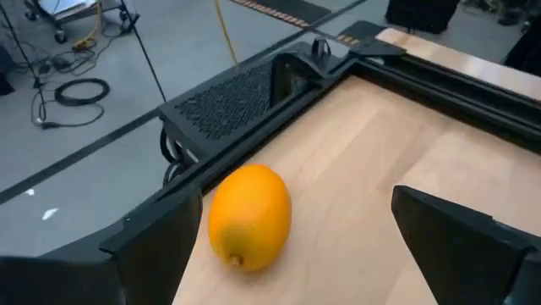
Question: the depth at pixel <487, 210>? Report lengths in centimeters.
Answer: 23.9 cm.

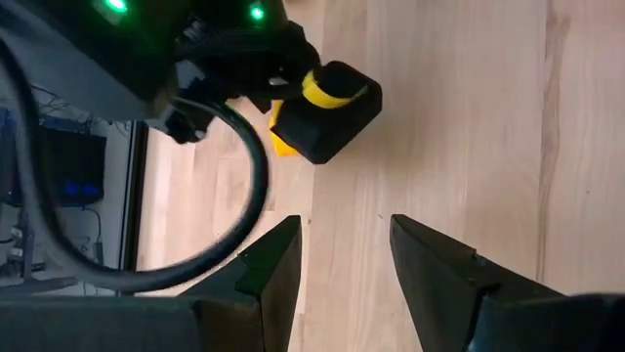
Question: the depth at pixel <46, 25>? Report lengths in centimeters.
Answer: 9.5 cm.

